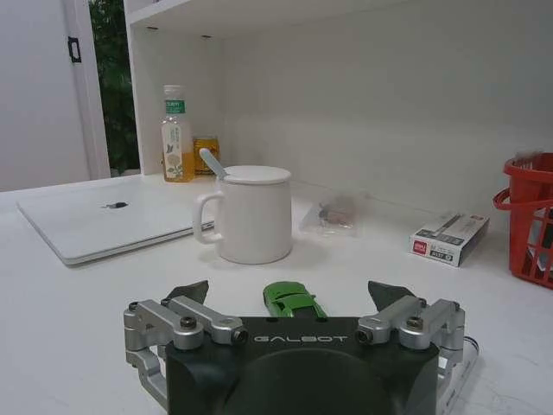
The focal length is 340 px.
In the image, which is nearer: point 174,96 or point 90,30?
point 174,96

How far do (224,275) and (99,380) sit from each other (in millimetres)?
155

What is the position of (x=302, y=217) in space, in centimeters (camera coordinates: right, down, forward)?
(4.8, 1.0, 53.5)

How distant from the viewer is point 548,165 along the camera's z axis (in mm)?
423

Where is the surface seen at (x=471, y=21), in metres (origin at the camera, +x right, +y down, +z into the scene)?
(0.279, -0.267, 0.469)

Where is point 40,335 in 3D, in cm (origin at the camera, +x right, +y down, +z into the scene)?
(-17.8, 9.6, 25.7)

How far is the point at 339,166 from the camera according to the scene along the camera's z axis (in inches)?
26.93

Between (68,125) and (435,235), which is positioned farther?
(68,125)

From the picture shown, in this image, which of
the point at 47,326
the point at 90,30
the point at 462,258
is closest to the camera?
the point at 47,326

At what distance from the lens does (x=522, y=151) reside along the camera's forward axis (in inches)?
17.98

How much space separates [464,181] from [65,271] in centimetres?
55.0

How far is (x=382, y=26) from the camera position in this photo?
0.561m

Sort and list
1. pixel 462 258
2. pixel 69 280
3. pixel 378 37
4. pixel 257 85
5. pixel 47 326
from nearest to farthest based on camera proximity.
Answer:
pixel 47 326 → pixel 69 280 → pixel 462 258 → pixel 378 37 → pixel 257 85

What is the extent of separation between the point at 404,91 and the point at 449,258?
310mm

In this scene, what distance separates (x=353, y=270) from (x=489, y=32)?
0.383 metres

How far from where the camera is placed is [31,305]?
0.967 feet

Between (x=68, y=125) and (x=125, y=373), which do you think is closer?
(x=125, y=373)

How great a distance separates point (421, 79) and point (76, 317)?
1.836ft

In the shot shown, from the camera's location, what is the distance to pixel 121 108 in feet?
8.100

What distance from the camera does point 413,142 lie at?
1.846 feet

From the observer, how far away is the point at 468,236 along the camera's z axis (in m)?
0.403

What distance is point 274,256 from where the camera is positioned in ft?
1.243

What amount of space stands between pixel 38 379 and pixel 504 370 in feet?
1.017
